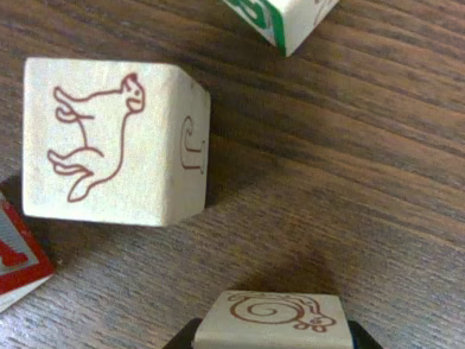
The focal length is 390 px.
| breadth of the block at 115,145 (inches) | 1.5 |
